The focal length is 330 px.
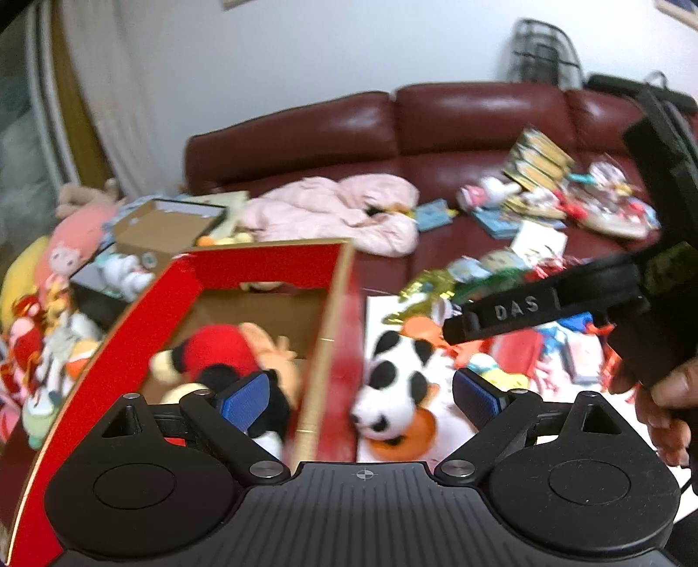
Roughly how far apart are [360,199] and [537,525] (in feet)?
3.521

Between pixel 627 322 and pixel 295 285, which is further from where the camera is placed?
pixel 295 285

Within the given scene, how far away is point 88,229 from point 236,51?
99.2 centimetres

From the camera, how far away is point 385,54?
42.94 inches

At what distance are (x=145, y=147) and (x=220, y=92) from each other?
0.473 metres

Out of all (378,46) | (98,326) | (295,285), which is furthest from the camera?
(378,46)

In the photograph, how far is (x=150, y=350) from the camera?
0.354 meters

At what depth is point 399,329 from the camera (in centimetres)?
57.2

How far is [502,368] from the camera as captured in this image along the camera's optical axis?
0.429 m

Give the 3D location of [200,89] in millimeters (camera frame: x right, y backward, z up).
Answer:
(-770, -1187, 984)

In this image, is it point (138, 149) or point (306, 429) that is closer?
point (306, 429)

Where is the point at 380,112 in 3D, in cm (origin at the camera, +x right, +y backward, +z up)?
(6.7, -106.9, 67.8)

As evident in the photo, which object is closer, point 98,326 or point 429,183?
point 98,326

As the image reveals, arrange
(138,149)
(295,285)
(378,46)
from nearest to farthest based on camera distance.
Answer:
(295,285)
(378,46)
(138,149)

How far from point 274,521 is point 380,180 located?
110.1 centimetres

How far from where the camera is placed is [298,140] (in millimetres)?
1112

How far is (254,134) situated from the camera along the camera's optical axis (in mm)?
1141

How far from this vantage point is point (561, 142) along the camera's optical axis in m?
0.968

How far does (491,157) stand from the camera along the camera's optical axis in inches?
40.54

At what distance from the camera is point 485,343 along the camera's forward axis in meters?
0.458

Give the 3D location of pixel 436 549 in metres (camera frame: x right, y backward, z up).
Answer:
(0.012, -0.040, -0.041)

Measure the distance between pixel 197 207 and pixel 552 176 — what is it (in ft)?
4.031
